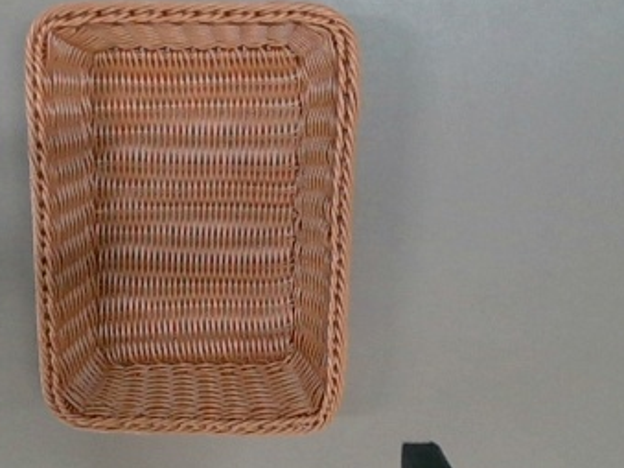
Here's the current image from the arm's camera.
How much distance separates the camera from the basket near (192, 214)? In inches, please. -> Approx. 23.4 in
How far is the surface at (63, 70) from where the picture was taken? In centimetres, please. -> Approx. 53.1 cm
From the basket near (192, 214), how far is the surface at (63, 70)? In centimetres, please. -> Approx. 15.7 cm
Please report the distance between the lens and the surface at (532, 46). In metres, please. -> Approx. 0.578 m
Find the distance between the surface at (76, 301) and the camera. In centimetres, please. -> Approx. 58.1 cm
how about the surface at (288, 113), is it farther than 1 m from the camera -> No
